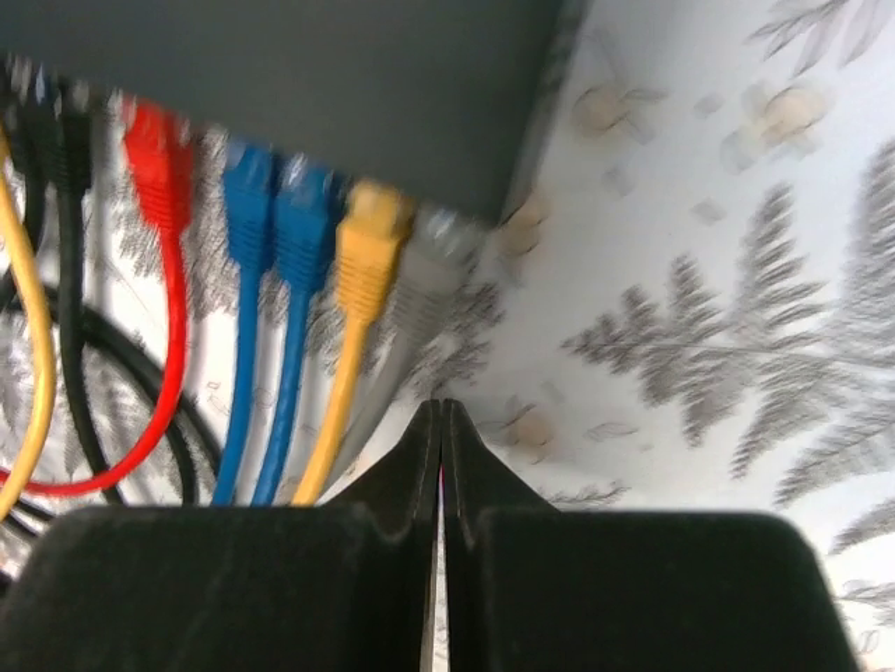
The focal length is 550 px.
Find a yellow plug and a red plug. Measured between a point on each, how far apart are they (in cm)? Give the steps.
Yellow plug: pixel (374, 230), depth ≈ 11.5 cm
Red plug: pixel (157, 143), depth ≈ 12.4 cm
Difference across the image ≈ 5.6 cm
Depth difference = 12.4 - 11.5 = 0.9 cm
Total distance = √(difference across the image² + depth difference²) = √(5.6² + 0.9²) = 5.7 cm
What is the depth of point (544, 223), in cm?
11.9
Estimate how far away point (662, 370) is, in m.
0.126
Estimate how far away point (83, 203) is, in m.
0.151
